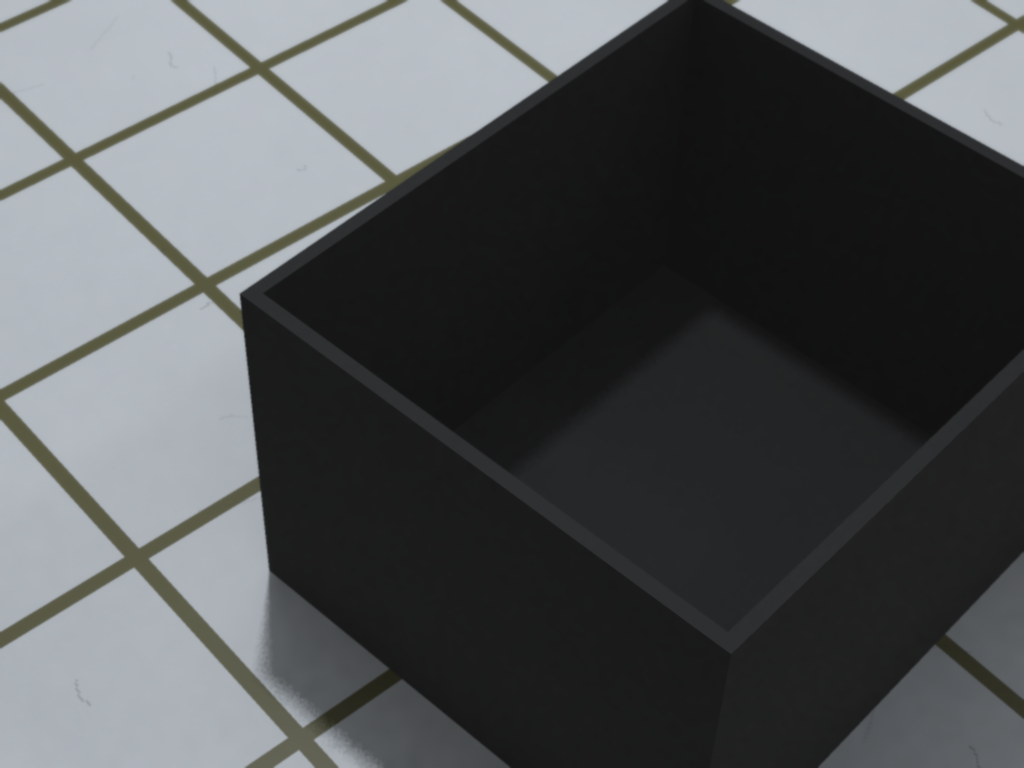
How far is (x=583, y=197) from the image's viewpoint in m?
0.409

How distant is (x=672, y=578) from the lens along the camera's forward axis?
39.6 centimetres

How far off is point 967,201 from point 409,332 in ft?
0.357

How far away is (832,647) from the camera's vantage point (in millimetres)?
334

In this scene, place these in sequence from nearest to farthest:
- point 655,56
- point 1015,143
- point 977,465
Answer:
point 977,465 → point 655,56 → point 1015,143

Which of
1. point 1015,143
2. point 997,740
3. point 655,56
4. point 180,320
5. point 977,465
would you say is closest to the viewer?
point 977,465

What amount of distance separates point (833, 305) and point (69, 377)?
164mm

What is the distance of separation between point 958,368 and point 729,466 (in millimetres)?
51

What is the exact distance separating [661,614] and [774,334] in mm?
151

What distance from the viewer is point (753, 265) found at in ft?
1.421

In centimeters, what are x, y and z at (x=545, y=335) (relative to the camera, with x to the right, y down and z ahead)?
(0.7, -1.0, 42.9)

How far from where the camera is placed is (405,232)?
1.197 ft

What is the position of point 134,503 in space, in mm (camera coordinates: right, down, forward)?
(-77, 24, 409)

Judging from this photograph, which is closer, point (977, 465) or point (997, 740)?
point (977, 465)

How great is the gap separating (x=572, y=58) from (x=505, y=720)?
0.208 metres

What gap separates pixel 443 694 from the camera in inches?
14.67

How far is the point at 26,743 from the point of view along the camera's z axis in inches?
14.58

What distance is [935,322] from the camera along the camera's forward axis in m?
0.403

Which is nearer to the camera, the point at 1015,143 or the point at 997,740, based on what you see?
the point at 997,740

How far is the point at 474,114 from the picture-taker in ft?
1.619

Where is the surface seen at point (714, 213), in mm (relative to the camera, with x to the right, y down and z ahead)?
(44, -37, 433)

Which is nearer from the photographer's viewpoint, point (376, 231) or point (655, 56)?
point (376, 231)

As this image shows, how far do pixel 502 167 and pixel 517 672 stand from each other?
0.096 meters
